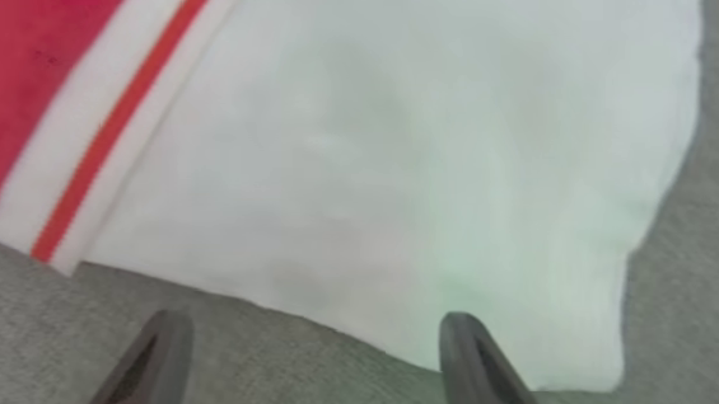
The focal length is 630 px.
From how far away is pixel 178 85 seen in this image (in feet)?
0.382

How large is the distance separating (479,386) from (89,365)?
7.6cm

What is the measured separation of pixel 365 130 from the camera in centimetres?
12.1

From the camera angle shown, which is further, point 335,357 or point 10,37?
point 335,357

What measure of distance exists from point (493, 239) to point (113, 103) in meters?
0.078

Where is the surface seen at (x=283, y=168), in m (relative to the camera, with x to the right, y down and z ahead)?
(-0.014, -0.006, 0.116)

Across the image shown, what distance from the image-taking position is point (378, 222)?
123 millimetres

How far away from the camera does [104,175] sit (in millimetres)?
112

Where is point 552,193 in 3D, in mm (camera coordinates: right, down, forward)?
(39, -1, 132)

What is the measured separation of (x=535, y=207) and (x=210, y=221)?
0.065 meters

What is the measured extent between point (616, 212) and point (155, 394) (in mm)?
98

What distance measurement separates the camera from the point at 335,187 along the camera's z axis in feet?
0.391

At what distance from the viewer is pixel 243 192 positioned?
0.116 meters

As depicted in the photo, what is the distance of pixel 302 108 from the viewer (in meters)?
0.118

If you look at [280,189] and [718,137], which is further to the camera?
[718,137]

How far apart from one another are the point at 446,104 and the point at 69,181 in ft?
0.238

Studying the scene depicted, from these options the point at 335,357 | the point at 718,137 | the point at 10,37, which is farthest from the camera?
the point at 718,137

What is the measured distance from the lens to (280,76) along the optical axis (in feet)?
0.386

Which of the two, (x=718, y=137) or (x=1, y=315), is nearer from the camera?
(x=1, y=315)

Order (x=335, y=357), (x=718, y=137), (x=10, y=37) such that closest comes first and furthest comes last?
(x=10, y=37), (x=335, y=357), (x=718, y=137)

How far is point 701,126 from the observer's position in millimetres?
161

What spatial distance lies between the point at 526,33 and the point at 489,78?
0.038ft

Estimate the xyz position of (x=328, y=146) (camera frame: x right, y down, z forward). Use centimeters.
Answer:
(-0.6, -1.0, 11.8)
